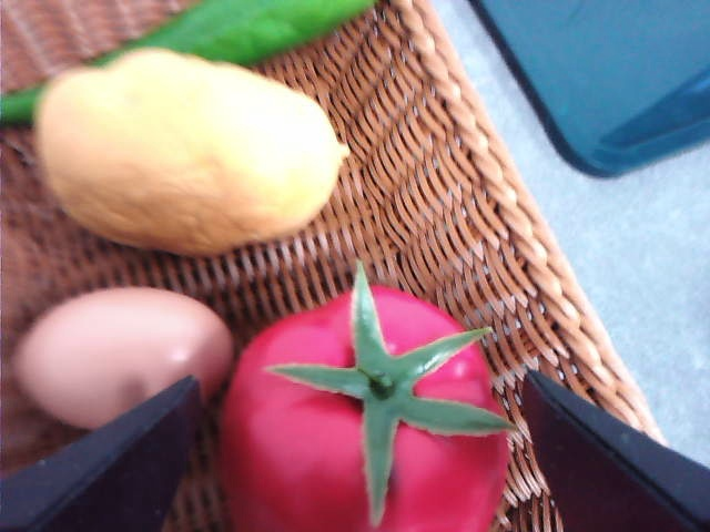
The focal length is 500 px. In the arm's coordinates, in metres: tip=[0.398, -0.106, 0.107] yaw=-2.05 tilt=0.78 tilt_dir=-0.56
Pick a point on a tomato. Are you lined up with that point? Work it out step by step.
Tomato: at (364, 441)
Going straight down, the gripper lands at: (367, 387)
Error right in the image ~ -0.001 m
Error up in the image ~ -0.013 m
Image right, in the arm's axes = (cos(yaw), sin(yaw)) = (cos(-2.05), sin(-2.05)) = (-0.461, -0.887)
Image up, in the arm's axes = (-sin(yaw), cos(yaw)) = (0.887, -0.461)
Move = error right * image right + error up * image up = -0.001 * (-0.461, -0.887) + (-0.013) * (0.887, -0.461) = (-0.011, 0.007) m
New position = tip + move = (0.398, -0.106) + (-0.011, 0.007) = (0.387, -0.099) m
Length of the move = sqrt((-0.011)**2 + 0.007**2) = 0.013 m
Lined up (within 0.02 m)? 0.013 < 0.02, so yes
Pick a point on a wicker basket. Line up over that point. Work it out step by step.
Wicker basket: at (477, 212)
Going straight down, the gripper lands at: (367, 387)
Error right in the image ~ 0.039 m
Error up in the image ~ 0.063 m
Image right, in the arm's axes = (cos(yaw), sin(yaw)) = (cos(-2.05), sin(-2.05)) = (-0.461, -0.887)
Image up, in the arm's axes = (-sin(yaw), cos(yaw)) = (0.887, -0.461)
Move = error right * image right + error up * image up = 0.039 * (-0.461, -0.887) + 0.063 * (0.887, -0.461) = (0.038, -0.064) m
New position = tip + move = (0.398, -0.106) + (0.038, -0.064) = (0.436, -0.170) m
Length of the move = sqrt(0.038**2 + (-0.064)**2) = 0.074 m
Lined up before moving (within 0.02 m)? 0.074 >= 0.02, so no
